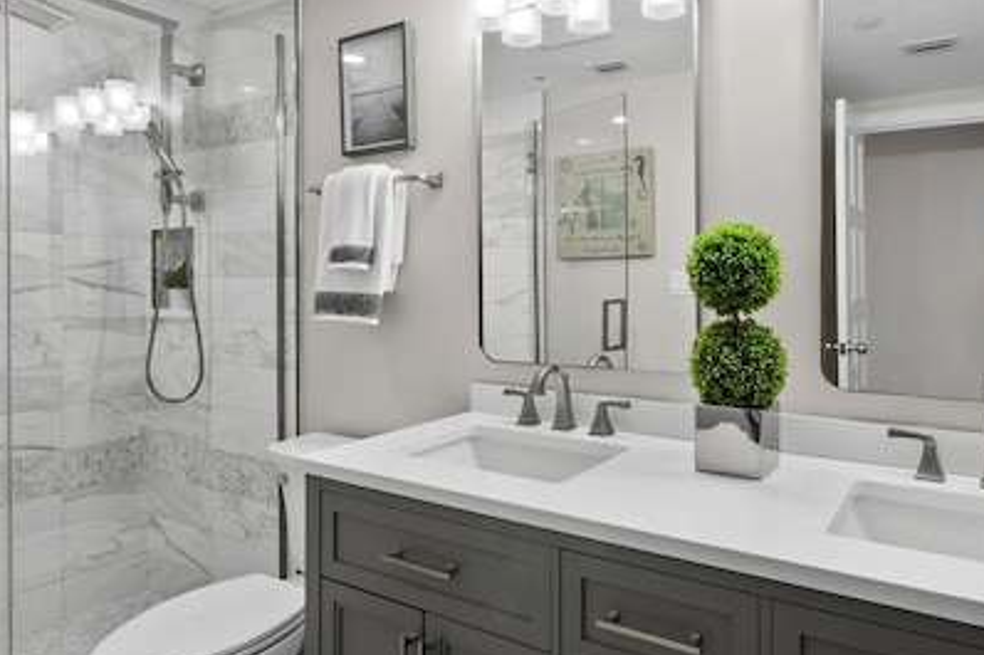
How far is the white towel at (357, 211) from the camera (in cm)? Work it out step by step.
Endpoints: (356, 165), (356, 269)
True span ~ 31.3 cm
Apparent span = 269 - 165 = 104 px
Focal length ~ 730 px
Distance from the camera = focal length * true span / apparent span = 730 * 31.3 / 104 = 219.7 cm
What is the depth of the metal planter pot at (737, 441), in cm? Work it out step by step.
Endpoints: (693, 441), (780, 441)
True span ~ 17.2 cm
Apparent span = 780 - 693 = 87 px
Distance from the camera = focal length * true span / apparent span = 730 * 17.2 / 87 = 144.3 cm
